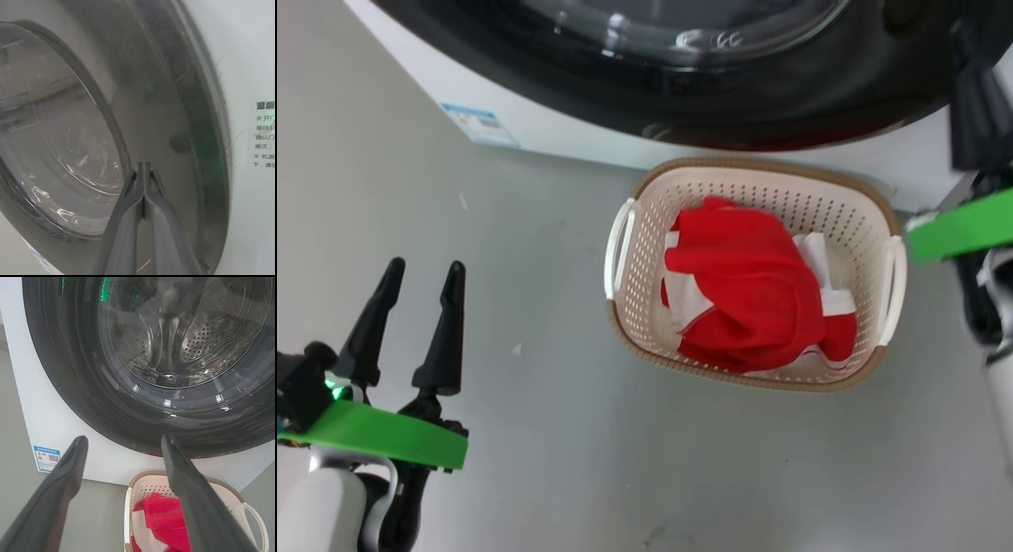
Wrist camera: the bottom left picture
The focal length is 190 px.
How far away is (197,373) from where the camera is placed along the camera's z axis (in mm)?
374

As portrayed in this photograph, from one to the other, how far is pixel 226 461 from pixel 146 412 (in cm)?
25.7

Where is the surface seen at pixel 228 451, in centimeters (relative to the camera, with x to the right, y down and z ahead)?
(18.1, 7.4, 38.8)

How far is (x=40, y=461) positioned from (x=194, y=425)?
42.3cm

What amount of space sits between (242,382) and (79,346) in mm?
296

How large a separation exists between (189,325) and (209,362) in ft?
0.273

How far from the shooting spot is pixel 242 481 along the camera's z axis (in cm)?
52.4

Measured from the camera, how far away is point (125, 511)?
372mm

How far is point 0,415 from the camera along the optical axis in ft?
2.251

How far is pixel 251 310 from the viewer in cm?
28.9

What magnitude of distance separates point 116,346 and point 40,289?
0.451 ft

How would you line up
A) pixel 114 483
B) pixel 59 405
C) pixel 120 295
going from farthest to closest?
pixel 114 483 > pixel 59 405 > pixel 120 295

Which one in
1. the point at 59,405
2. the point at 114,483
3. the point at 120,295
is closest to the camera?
the point at 120,295

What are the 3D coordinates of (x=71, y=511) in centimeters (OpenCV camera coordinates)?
(-17.7, 26.3, 49.7)

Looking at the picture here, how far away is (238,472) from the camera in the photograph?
1.634 ft

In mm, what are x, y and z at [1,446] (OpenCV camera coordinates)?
(-459, 111, 593)

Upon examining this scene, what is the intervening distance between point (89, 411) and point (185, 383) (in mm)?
199

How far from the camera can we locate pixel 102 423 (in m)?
0.360

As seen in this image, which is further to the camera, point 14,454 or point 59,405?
point 14,454

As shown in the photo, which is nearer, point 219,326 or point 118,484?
point 219,326

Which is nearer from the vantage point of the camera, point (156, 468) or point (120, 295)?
point (120, 295)

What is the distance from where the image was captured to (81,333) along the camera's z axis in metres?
0.277

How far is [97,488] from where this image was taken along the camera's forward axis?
562 millimetres
